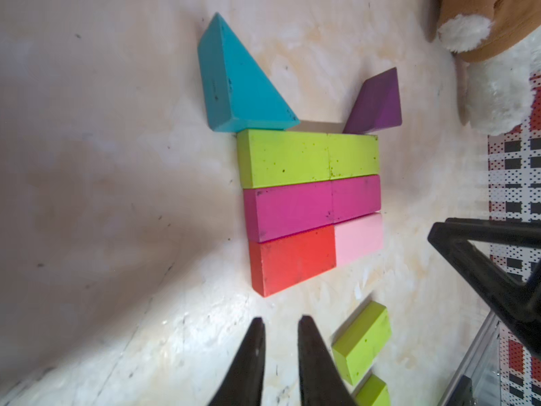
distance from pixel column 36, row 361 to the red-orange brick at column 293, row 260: 12 centimetres.
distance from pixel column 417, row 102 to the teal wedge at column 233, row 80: 24 centimetres.
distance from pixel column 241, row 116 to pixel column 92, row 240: 8 centimetres.
